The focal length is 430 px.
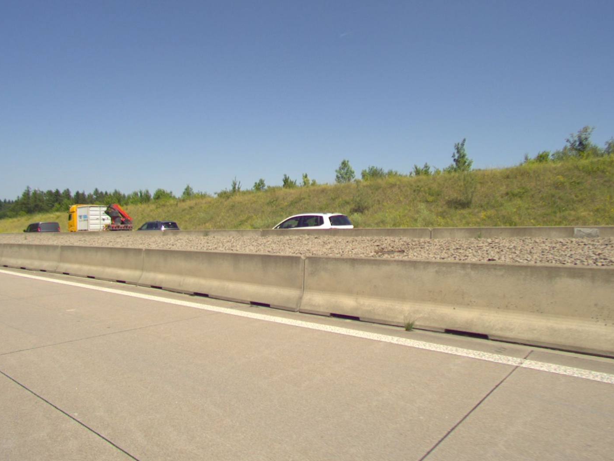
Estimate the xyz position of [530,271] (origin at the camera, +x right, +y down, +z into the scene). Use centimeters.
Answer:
(291, 51, 578)

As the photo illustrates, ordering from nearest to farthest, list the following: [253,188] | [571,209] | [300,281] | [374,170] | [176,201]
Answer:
[300,281]
[571,209]
[374,170]
[253,188]
[176,201]

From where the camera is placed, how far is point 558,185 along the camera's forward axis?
3045 centimetres

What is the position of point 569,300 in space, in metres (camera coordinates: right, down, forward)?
(3.24, 0.84, 5.53)

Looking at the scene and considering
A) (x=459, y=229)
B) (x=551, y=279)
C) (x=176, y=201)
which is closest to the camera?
(x=551, y=279)

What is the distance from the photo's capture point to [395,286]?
272 inches

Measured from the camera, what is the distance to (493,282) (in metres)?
6.06

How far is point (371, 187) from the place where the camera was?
41.6 meters

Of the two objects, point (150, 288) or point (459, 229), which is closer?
point (459, 229)

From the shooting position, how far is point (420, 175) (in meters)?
42.5

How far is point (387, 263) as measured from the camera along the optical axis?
7054mm

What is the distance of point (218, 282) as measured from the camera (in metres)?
9.64

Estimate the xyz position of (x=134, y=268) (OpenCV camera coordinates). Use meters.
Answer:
(-4.94, 1.04, 12.25)

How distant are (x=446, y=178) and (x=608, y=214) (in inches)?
521

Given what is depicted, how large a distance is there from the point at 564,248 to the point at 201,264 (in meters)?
7.38

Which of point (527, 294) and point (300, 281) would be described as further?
point (300, 281)

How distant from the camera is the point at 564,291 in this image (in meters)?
5.56

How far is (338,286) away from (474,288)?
2253 mm

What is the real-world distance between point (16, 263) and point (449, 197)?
29.4 m

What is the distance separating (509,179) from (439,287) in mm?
30501

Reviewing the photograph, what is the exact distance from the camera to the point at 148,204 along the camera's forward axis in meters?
69.5

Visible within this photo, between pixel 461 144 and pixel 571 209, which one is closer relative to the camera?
pixel 571 209

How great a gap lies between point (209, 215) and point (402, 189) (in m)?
25.7
